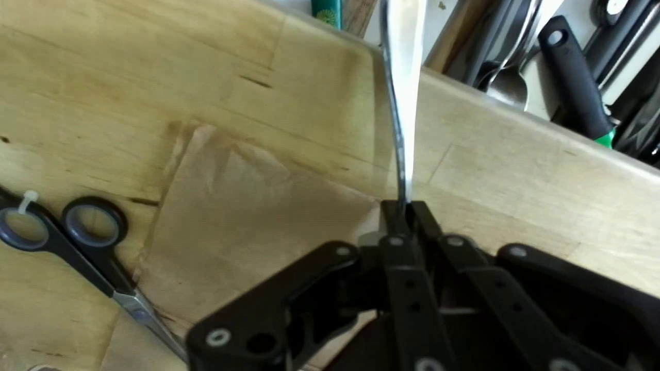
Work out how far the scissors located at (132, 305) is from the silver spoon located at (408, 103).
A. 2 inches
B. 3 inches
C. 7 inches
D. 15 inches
C.
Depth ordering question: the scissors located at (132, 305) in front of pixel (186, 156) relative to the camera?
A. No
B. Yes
A.
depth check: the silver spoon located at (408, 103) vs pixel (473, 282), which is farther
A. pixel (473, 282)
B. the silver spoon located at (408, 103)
B.
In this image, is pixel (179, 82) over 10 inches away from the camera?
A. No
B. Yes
A.
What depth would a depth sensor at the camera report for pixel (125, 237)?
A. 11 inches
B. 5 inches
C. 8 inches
C.
